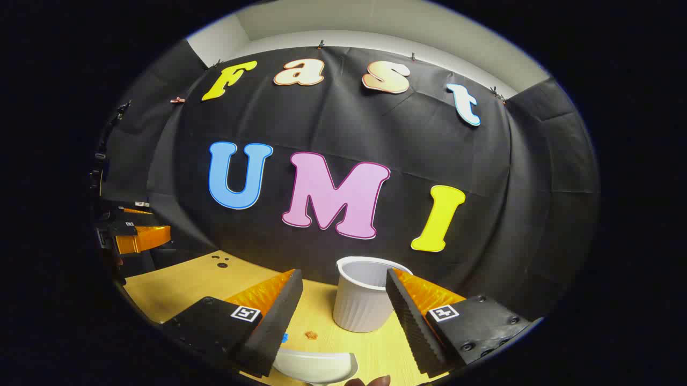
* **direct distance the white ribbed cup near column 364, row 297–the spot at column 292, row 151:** 553 millimeters.
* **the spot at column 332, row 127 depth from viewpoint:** 550 millimeters.
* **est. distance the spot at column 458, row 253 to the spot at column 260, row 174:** 905 millimeters.
